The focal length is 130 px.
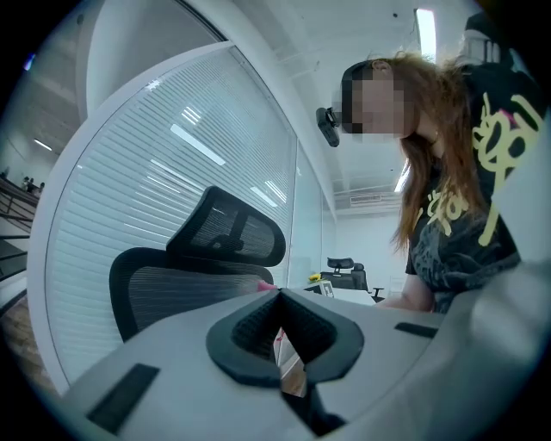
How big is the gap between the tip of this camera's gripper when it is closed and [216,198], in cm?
21.6

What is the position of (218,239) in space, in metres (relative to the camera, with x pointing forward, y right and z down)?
(0.279, -0.130, 0.044)

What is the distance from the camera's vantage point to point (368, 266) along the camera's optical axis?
301.4 centimetres

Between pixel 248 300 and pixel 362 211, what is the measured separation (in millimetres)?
4092

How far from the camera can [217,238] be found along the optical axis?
0.901 ft

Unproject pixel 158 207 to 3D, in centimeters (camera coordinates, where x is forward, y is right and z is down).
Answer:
(29.2, -32.8, -3.8)

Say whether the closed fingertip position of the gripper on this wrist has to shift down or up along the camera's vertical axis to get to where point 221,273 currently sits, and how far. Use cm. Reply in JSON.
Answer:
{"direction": "down", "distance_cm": 11.0}

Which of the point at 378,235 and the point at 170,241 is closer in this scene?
the point at 170,241

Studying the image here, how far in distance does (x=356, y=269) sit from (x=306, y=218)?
6.222 ft

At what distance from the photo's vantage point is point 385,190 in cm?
307.9

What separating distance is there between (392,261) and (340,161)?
9.841 feet

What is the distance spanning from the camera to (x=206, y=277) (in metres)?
0.322

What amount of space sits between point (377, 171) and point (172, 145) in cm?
375.9

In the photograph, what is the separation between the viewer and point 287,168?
1.042 metres

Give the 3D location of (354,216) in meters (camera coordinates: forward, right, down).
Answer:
(3.605, 2.393, -0.121)

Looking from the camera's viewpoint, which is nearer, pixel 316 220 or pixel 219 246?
pixel 219 246

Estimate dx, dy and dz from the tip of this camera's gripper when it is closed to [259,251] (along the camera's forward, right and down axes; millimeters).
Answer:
(295, -59, 47)

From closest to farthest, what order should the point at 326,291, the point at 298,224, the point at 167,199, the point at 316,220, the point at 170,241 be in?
1. the point at 170,241
2. the point at 326,291
3. the point at 167,199
4. the point at 298,224
5. the point at 316,220

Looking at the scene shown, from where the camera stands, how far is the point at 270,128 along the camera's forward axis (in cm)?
86.3

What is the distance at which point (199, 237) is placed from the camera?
229mm

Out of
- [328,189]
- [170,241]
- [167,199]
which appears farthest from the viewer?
[328,189]

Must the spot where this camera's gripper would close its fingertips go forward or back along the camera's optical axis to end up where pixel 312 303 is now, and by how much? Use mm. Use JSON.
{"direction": "back", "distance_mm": 31}

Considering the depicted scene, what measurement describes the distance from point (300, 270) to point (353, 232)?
3169 millimetres

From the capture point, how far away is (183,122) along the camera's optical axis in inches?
13.38

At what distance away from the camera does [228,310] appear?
7.0 centimetres

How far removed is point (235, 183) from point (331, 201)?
307.9cm

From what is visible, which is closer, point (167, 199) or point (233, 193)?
point (167, 199)
